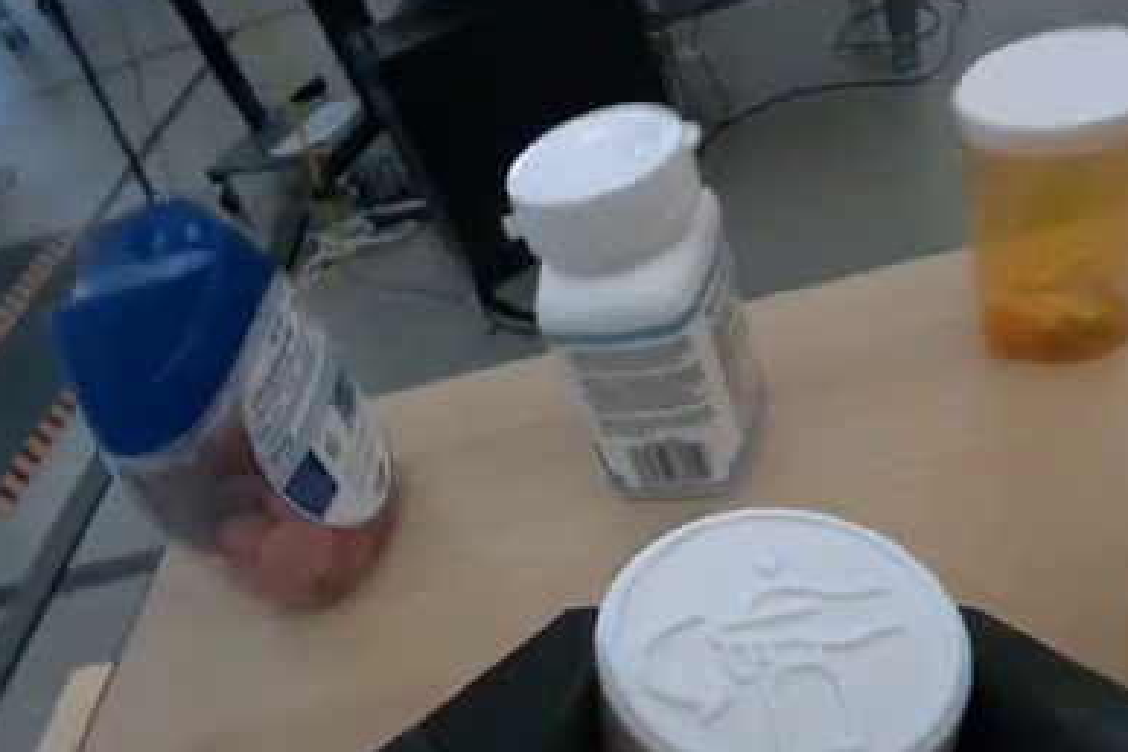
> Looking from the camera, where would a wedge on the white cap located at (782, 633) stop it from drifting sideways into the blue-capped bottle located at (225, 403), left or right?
left
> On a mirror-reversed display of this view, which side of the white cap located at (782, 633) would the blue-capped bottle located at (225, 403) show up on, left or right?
right
